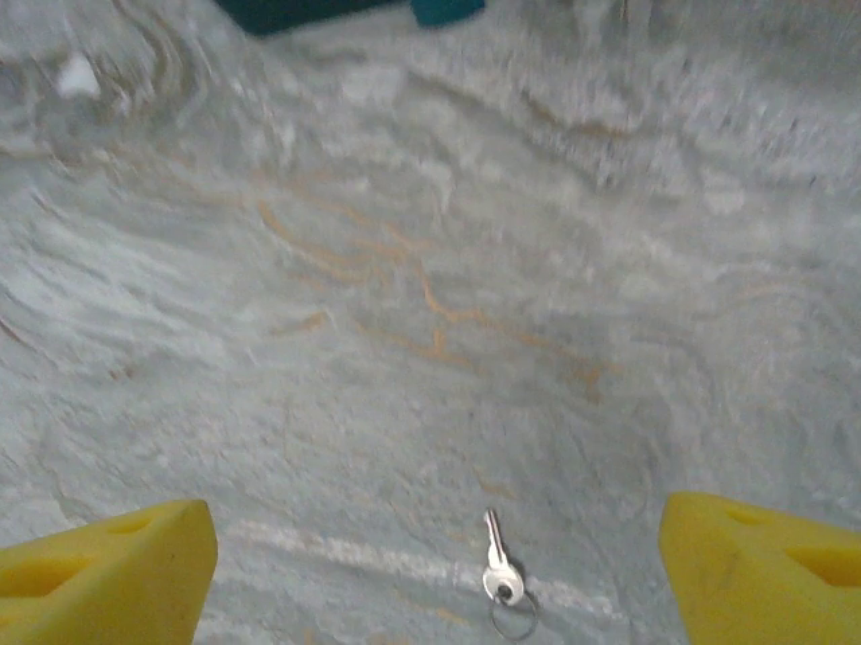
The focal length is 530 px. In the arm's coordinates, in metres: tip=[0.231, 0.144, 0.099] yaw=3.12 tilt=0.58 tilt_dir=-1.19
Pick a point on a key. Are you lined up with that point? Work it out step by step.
Key: at (497, 562)
Spot straight below the gripper: (500, 448)
Gap right in the image ≈ -0.002 m
Gap up in the image ≈ -0.038 m
Image right, in the arm's axes = (cos(yaw), sin(yaw)) = (cos(3.12), sin(3.12)) = (-1.000, 0.022)
Image up, in the arm's axes = (-sin(yaw), cos(yaw)) = (-0.022, -1.000)
Move = gap right × image right + gap up × image up = -0.002 × (-1.000, 0.022) + (-0.038) × (-0.022, -1.000) = (0.003, 0.038) m
New position = tip + move = (0.231, 0.144) + (0.003, 0.038) = (0.234, 0.182) m
Length of the move = √(0.003² + 0.038²) = 0.038 m
Lined up (within 0.02 m)? 0.038 ≥ 0.02, so no
